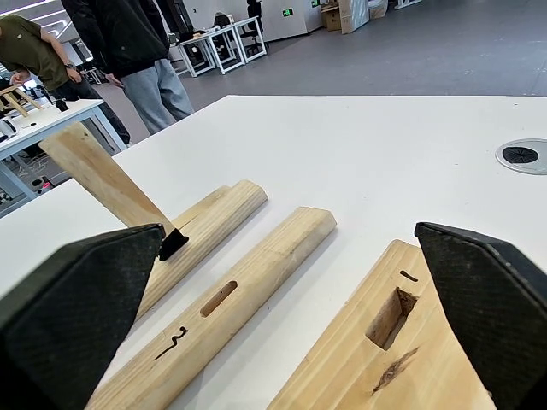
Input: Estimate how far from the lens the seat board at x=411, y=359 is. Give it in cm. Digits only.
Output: 12.4
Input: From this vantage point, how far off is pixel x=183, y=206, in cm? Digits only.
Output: 35.4
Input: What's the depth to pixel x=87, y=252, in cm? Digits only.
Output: 6.2
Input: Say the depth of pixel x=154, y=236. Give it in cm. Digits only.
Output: 9.1
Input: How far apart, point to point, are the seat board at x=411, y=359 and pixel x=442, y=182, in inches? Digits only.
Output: 7.0
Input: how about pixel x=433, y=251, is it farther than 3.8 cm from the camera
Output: Yes.
